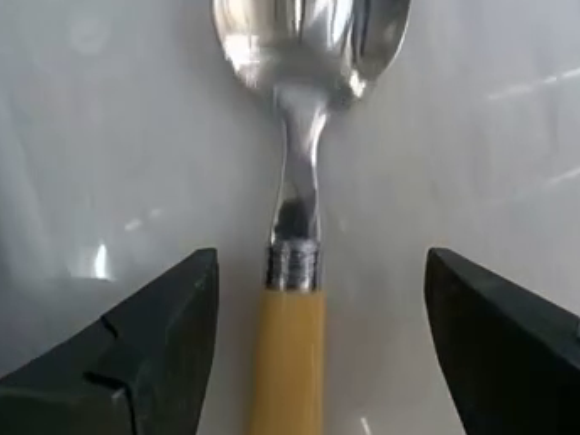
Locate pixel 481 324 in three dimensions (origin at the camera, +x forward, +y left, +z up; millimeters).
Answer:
(84, -29, -16)

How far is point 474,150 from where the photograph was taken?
0.430 feet

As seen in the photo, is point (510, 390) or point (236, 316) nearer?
point (510, 390)

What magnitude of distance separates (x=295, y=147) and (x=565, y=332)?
0.065 metres

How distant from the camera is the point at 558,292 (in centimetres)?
13.1

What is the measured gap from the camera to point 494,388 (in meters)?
0.082

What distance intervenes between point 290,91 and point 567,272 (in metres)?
0.078

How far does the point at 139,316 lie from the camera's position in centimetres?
7.6

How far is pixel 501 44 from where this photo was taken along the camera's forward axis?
0.435 ft

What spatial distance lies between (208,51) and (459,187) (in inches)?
2.65

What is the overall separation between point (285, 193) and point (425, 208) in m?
0.035

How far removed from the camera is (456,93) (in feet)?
0.430

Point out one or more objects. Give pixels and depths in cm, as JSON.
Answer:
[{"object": "orange handle", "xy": [287, 392], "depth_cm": 11.3}, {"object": "spoon", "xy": [295, 139], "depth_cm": 11.9}]

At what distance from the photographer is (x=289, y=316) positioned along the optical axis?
4.48 inches

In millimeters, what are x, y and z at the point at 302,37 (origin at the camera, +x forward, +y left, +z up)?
(115, -3, 38)

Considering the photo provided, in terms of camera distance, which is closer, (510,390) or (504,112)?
(510,390)

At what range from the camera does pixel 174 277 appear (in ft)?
0.295
